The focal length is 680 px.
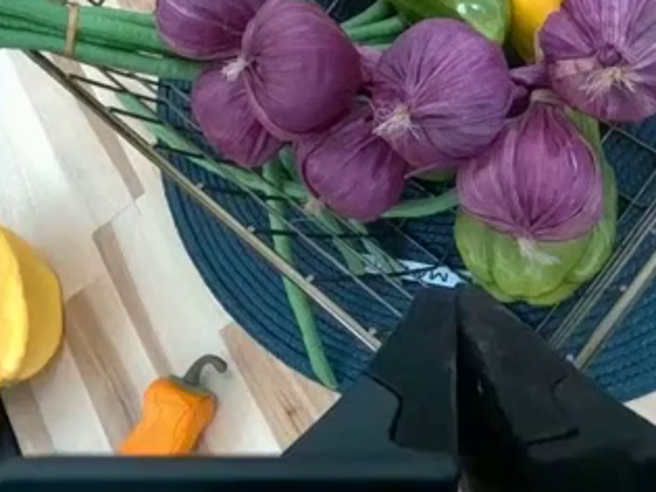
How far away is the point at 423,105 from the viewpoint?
211mm

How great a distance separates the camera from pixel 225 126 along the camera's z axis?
0.931ft

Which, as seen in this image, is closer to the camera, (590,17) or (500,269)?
(590,17)

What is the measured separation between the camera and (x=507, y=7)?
280mm

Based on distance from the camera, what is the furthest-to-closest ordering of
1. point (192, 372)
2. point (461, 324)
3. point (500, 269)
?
point (192, 372), point (500, 269), point (461, 324)

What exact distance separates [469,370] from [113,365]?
1.154ft

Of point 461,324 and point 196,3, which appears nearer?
point 461,324

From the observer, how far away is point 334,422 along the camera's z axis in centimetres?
6.5

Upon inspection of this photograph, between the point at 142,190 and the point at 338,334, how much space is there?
0.157 m

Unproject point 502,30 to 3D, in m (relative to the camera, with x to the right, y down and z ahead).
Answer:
(0.075, -0.093, 0.281)

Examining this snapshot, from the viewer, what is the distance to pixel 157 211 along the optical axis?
0.409 meters

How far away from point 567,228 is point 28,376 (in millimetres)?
310

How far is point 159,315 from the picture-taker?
1.298 feet

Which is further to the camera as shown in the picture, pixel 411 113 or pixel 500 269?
pixel 500 269

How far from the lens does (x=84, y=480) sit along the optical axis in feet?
0.120

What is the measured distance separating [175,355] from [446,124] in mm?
235

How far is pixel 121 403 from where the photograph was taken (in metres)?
0.394

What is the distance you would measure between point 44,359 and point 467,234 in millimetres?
262

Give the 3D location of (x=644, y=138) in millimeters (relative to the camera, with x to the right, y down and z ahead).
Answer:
(149, -50, 306)

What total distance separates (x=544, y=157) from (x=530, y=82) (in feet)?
0.112

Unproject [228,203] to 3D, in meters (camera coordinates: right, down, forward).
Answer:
(-0.056, -0.025, 0.388)

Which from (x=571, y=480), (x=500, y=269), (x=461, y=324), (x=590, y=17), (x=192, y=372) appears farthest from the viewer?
(x=192, y=372)

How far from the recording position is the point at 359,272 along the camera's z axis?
34.5 centimetres
